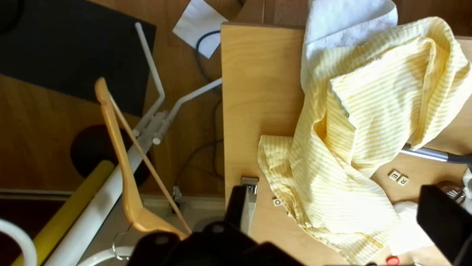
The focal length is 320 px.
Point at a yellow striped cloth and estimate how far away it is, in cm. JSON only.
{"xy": [388, 89], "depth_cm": 50.9}
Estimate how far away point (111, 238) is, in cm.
130.2
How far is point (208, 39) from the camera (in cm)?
117.7
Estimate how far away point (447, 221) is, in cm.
13.3
